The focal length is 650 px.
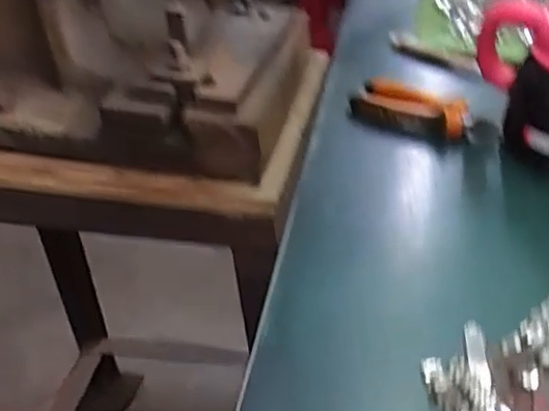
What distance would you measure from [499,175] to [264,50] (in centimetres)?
25.1

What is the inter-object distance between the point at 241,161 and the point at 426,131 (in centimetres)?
18.9

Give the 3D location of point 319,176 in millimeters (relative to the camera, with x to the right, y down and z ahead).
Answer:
(42, -24, 597)

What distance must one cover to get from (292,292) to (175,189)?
159 millimetres

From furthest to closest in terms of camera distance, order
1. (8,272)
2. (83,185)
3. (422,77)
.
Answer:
(8,272) > (422,77) > (83,185)

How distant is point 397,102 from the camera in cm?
66.1

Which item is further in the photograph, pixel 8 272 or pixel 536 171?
pixel 8 272

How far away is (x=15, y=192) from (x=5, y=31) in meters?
0.142

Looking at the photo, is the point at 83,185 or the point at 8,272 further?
the point at 8,272

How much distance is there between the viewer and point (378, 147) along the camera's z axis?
63.5cm

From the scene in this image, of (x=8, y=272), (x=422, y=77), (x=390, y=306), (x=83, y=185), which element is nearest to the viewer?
(x=390, y=306)

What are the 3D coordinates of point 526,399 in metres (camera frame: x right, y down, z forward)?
(0.157, 0.121, 0.379)

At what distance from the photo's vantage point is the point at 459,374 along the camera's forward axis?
413mm

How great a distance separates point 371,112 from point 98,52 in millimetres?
250

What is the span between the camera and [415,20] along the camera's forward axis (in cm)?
83.7

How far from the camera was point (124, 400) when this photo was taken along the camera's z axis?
53.67 inches

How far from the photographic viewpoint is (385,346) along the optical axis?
0.548 metres

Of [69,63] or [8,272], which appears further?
[8,272]

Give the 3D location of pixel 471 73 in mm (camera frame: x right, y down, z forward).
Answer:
(241, -162, 790)

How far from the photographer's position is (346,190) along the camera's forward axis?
1.936 ft

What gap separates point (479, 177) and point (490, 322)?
0.464ft

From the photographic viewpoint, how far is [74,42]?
24.71 inches

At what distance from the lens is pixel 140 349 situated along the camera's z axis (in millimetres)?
1248
